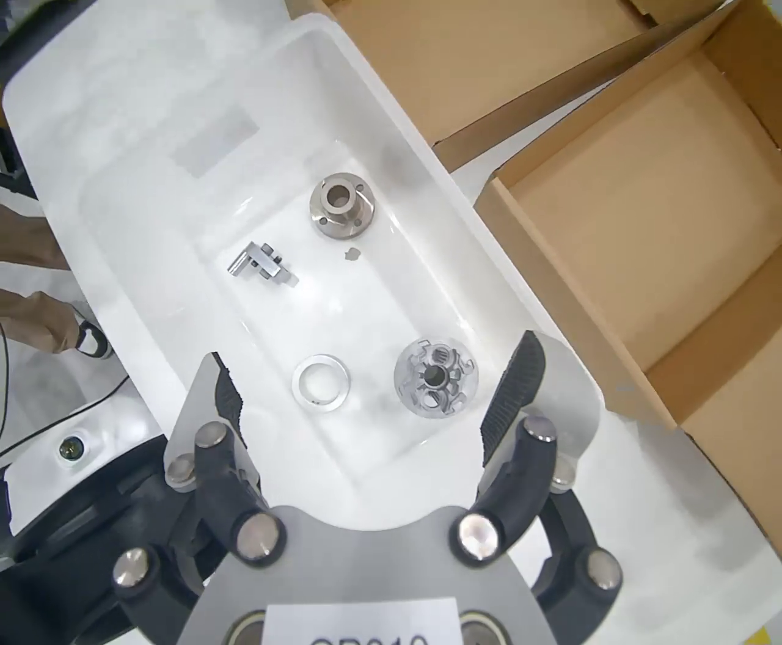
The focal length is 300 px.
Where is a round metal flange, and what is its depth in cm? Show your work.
Pixel: (343, 200)
Edge pixels: (342, 173), (342, 239)
Span in the image = 239 - 173 = 66 px
Physical span ≈ 5.6 cm
Depth = focal length · physical span / span in the image = 300 · 5.6 / 66 = 25.5 cm
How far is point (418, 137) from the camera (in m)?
0.181
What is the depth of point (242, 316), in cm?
26.7
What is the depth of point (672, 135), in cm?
24.7
